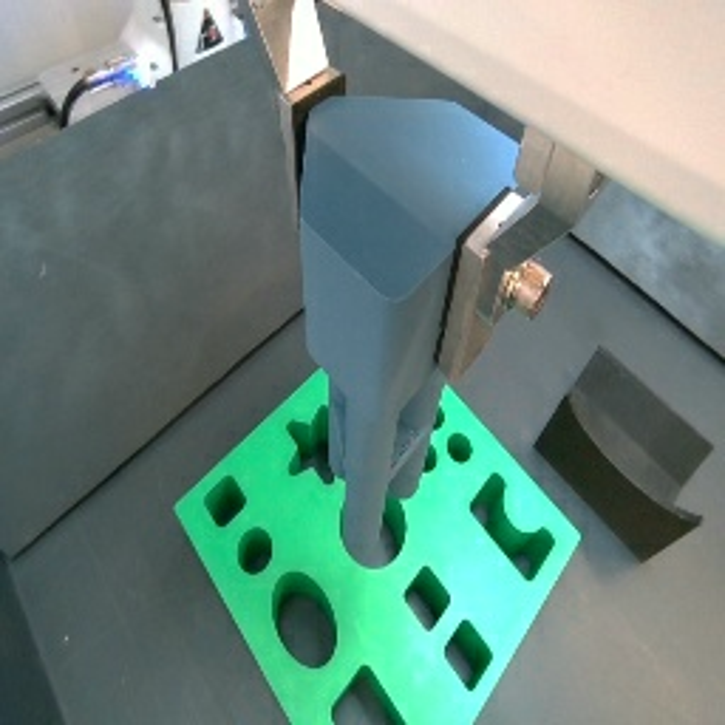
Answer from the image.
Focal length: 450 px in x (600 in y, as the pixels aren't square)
From the look of it, point (624, 208) is 537 mm from the camera.
Point (49, 202) sits 257 mm from the camera.
In this image, the depth of point (239, 488) is roughly 360 mm.
Between point (361, 318) and point (123, 378), the nearer to the camera turns out to be point (361, 318).
The camera is separated from point (443, 182) by 126 mm.
Seen from the camera, point (409, 273) lies at a depth of 113 mm.
